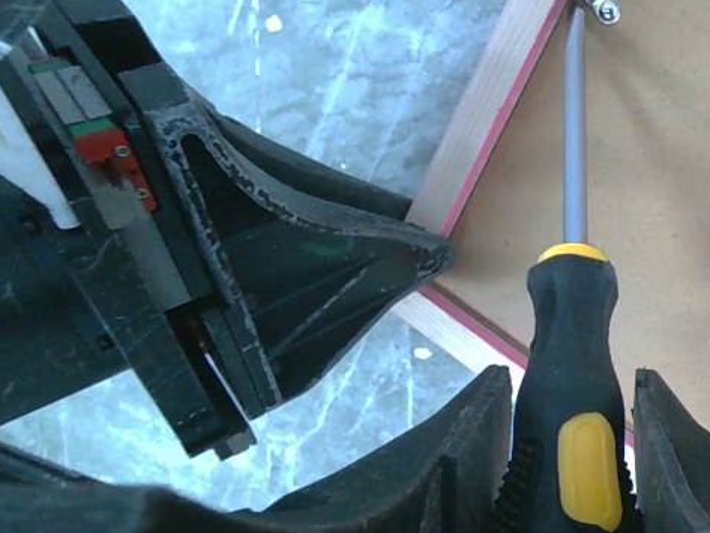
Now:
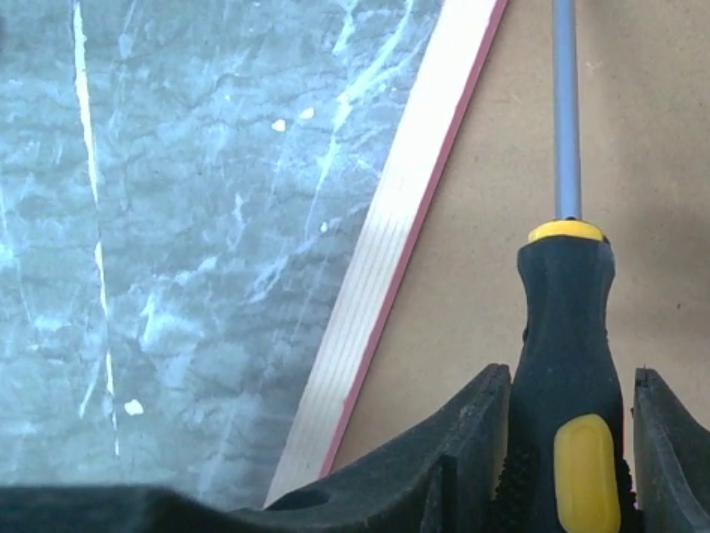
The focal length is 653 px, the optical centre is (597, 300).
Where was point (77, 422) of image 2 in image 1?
[227, 40]
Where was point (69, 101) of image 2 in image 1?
out of view
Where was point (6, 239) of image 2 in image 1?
out of view
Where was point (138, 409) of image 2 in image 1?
[277, 25]
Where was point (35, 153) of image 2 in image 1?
out of view
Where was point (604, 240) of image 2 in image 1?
moved
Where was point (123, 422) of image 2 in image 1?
[264, 39]
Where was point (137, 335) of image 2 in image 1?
out of view
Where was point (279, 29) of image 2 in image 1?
out of view
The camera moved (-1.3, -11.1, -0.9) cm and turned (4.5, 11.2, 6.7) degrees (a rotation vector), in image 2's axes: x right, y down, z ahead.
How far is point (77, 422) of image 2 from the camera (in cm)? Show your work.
Match in image 1: (227, 40)
Lens distortion: too large to triangulate
Depth by eye ≈ 24.4 cm
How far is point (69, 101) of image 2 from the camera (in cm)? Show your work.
Match in image 1: out of view, so can't triangulate
Depth by eye ≈ 21.8 cm
